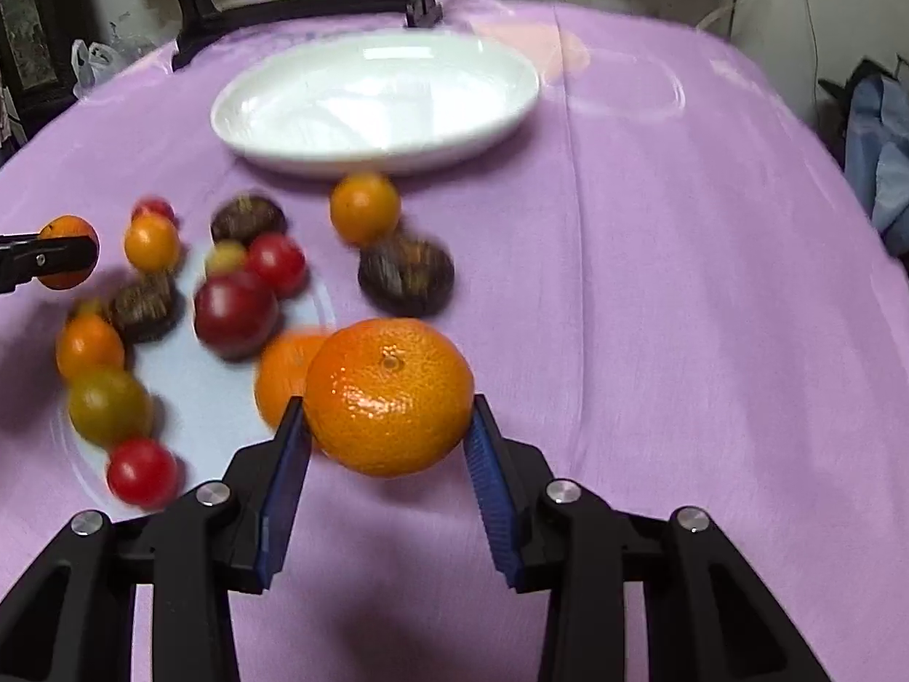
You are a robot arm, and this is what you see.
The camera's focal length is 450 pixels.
Input: Suppose the picture is rotated 270 degrees counterclockwise. Is the red tomato near 139,472 then in the top or bottom half?
A. bottom
B. top
Output: B. top
Input: Looking from the camera, where would a wedge on the small fruit near 151,238 stop it from drifting sideways into the orange near 390,386, left or right?
A. right
B. left
Output: A. right
Input: A speaker who always confuses left and right asks for 'the left one' of the orange near 390,386 and the small fruit near 151,238 in this picture. Which do they actually want, the orange near 390,386 or the small fruit near 151,238?
A. the small fruit
B. the orange
Output: B. the orange
Input: If the image is revealed gradually from the bottom up, which of the small fruit near 151,238 or the red tomato near 139,472 appears first?
A. the small fruit
B. the red tomato
Output: B. the red tomato
